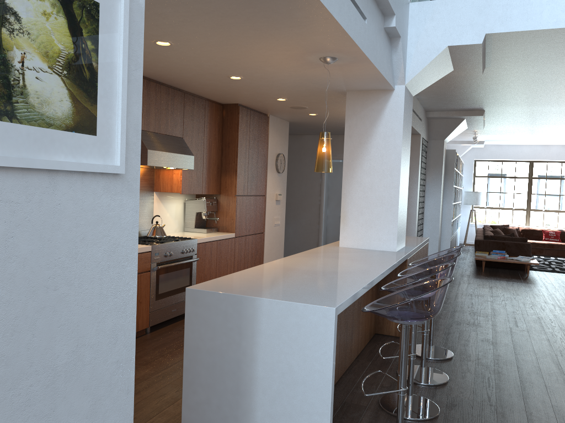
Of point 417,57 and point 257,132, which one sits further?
point 257,132

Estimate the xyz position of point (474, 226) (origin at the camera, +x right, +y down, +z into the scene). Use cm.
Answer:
(574, 44, 1466)

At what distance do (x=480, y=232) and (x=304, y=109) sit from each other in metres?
7.79

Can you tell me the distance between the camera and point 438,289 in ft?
8.19

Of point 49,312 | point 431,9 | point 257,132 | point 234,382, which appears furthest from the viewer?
point 257,132

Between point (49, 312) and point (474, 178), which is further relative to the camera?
point (474, 178)

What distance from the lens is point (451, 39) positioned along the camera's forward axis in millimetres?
4716

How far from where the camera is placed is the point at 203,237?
18.4ft

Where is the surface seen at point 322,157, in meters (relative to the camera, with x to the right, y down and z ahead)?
(0.32, -0.42, 3.86)

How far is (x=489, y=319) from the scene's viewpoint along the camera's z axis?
5.83 meters

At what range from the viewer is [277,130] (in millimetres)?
7283

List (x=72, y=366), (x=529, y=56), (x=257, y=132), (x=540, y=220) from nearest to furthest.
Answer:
(x=72, y=366) → (x=529, y=56) → (x=257, y=132) → (x=540, y=220)

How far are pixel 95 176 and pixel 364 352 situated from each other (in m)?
3.70

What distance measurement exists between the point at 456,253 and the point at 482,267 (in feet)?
22.2

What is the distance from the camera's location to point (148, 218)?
218 inches

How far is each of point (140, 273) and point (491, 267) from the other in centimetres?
784

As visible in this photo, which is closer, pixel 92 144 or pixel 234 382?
pixel 92 144

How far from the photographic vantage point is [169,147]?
16.5ft

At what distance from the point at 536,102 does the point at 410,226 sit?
284cm

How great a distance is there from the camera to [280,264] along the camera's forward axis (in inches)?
152

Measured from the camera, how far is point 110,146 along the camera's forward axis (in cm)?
124

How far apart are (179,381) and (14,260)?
112 inches

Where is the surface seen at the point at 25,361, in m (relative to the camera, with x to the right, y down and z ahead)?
(-0.55, 0.32, 1.06)
